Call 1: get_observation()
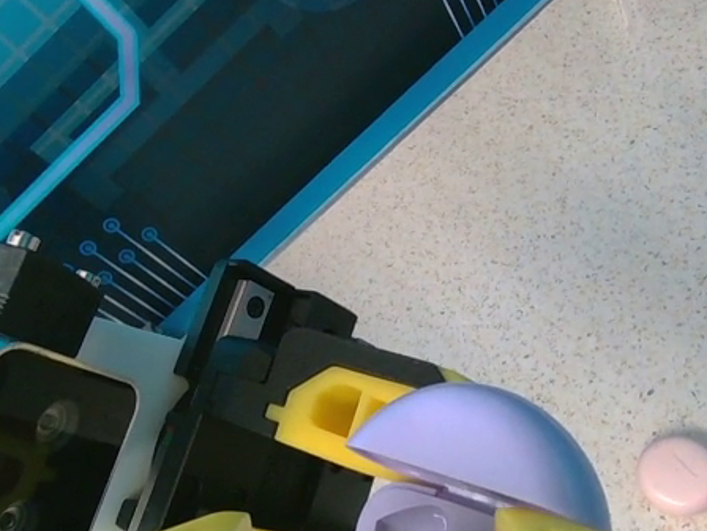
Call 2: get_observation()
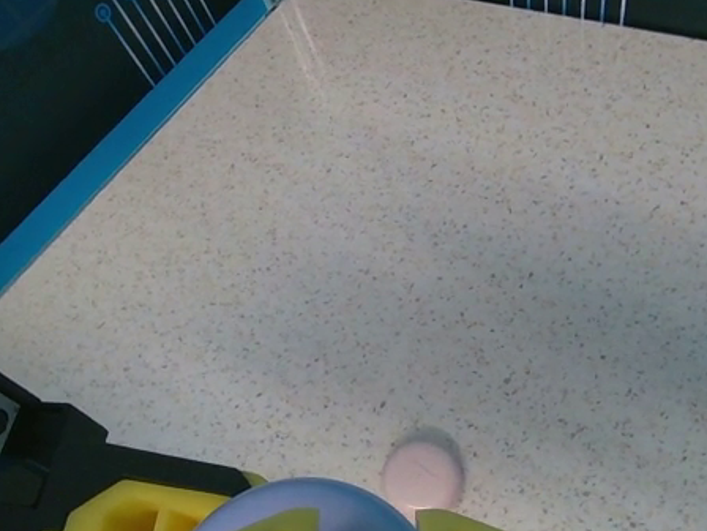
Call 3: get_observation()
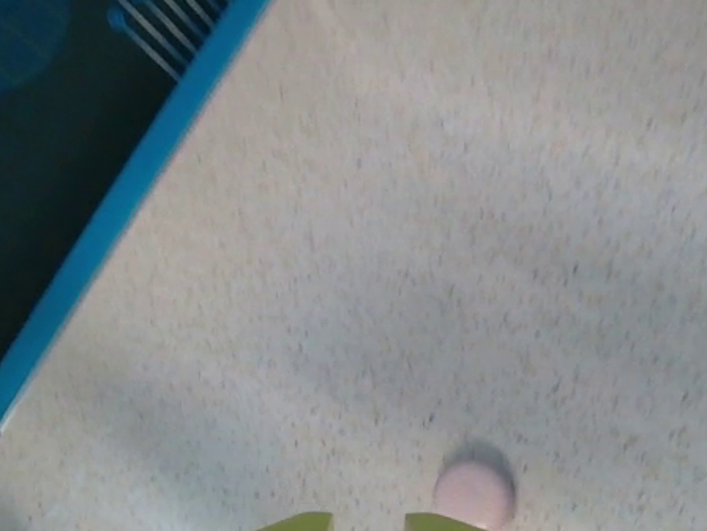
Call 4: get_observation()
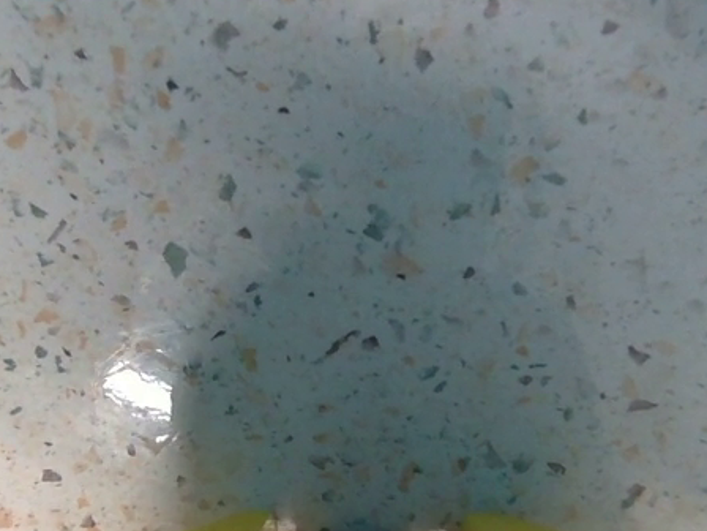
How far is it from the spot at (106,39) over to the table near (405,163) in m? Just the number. 0.040
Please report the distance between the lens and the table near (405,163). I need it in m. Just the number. 0.079
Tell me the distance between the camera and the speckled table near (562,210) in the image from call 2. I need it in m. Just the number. 0.470
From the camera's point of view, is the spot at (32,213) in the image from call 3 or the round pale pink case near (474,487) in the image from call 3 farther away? spot at (32,213) in the image from call 3
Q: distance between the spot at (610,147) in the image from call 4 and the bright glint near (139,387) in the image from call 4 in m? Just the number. 0.070
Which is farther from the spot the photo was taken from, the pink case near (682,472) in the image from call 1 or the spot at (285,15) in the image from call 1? spot at (285,15) in the image from call 1
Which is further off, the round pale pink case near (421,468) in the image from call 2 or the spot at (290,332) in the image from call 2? spot at (290,332) in the image from call 2
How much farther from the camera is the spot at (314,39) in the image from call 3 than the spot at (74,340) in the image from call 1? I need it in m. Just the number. 0.518
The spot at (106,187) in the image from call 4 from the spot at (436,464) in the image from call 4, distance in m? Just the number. 0.059
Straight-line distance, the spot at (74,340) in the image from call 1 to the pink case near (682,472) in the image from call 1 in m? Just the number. 0.373
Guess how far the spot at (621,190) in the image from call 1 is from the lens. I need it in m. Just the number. 0.525
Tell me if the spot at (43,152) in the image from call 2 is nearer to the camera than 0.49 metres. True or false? False
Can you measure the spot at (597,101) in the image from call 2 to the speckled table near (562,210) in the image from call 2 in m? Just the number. 0.117
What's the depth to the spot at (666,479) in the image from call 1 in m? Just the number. 0.369
